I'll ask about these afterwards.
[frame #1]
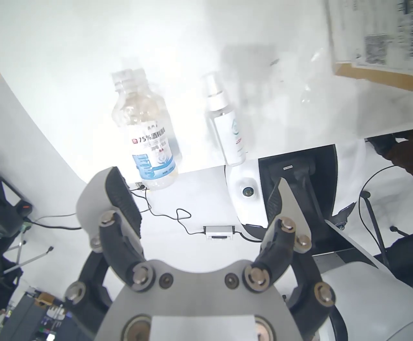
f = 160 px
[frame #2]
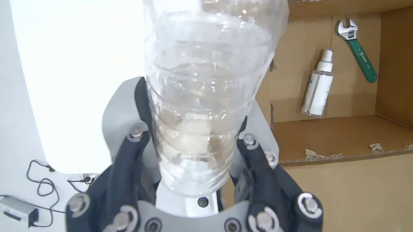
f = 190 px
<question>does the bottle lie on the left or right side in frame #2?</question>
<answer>Right</answer>
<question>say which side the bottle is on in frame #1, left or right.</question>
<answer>Left</answer>
